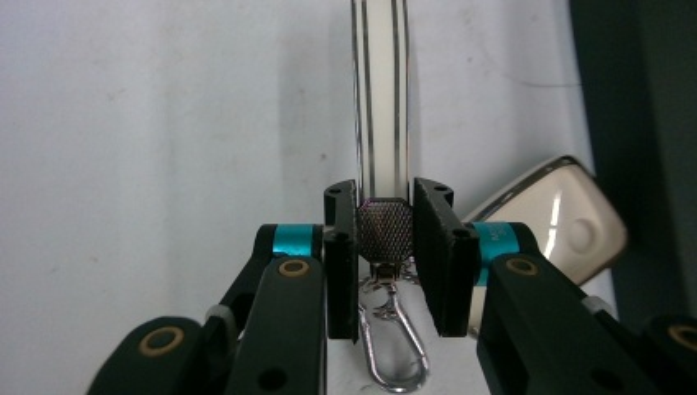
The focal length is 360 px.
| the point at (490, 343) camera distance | 7 cm. |
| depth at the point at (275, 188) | 13 cm. |
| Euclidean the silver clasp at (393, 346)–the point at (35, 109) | 16 cm. |
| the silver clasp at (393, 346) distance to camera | 13 cm. |
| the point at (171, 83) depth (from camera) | 14 cm. |
